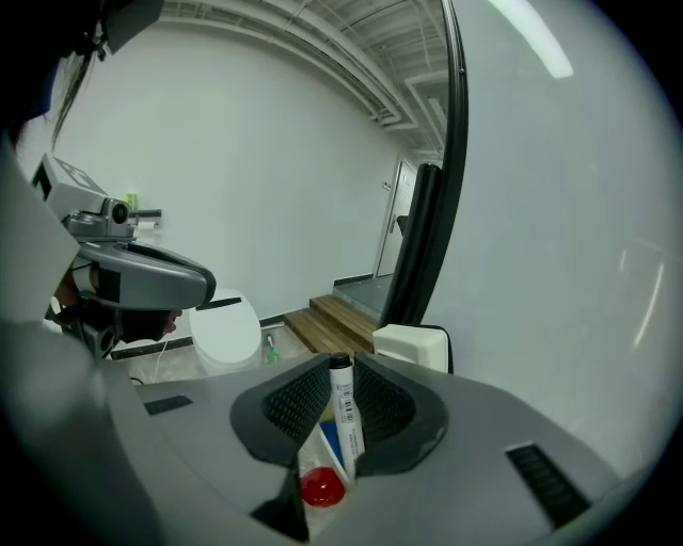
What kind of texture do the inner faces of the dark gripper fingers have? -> A mesh-like, dimpled texture
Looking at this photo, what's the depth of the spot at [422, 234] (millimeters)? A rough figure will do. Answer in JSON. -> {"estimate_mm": 125}
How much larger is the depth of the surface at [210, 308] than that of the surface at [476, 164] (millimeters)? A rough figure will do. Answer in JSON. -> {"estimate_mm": 804}
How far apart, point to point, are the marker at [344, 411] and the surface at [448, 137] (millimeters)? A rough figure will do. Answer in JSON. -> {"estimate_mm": 234}
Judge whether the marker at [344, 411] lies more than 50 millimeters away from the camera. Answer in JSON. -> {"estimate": true}
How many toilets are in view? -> One
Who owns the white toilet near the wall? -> Can't tell from the photo
